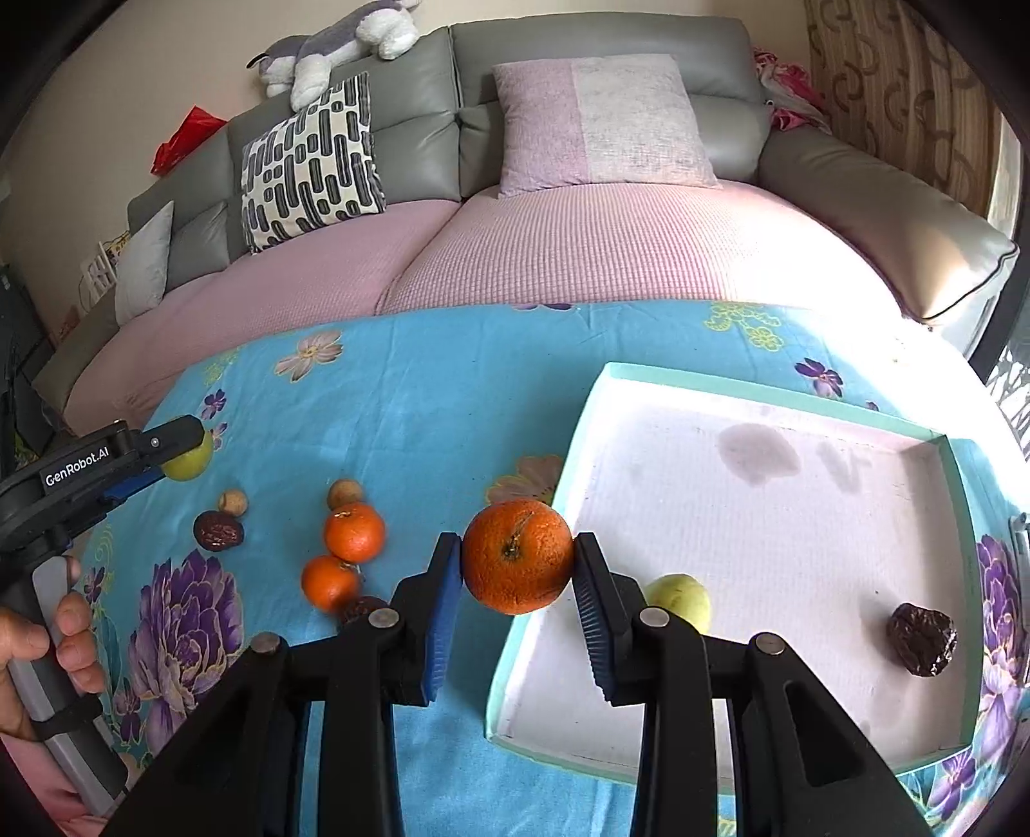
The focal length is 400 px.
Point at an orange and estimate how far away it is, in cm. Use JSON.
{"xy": [516, 547], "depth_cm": 10.8}
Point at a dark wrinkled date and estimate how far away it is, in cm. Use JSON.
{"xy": [216, 530], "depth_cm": 23.0}
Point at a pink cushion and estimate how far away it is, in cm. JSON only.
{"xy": [330, 274], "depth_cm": 53.8}
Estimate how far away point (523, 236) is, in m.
0.471
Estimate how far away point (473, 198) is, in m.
0.711
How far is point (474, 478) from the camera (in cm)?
25.4
